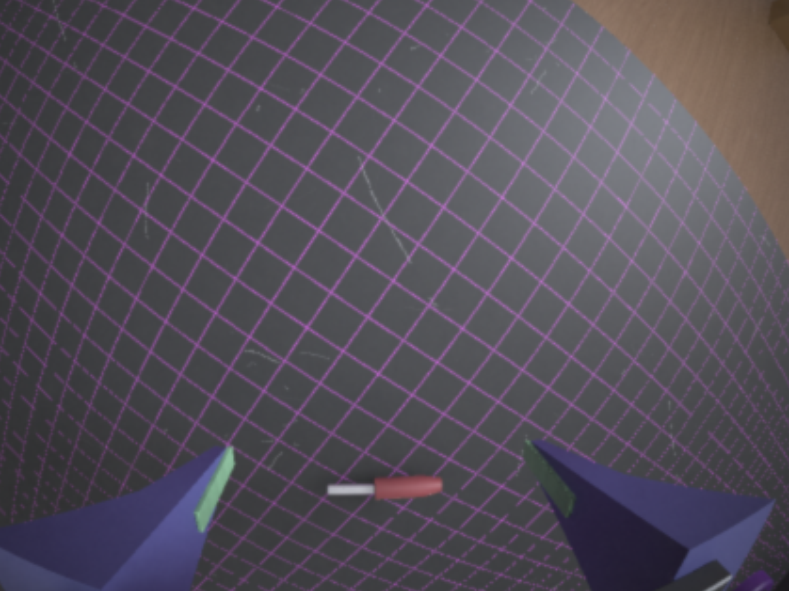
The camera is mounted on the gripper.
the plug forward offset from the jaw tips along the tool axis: 3 centimeters
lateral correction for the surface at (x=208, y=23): left 6 centimeters
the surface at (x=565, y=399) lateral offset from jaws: right 7 centimeters
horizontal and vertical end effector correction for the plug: right 1 centimeter, then down 3 centimeters
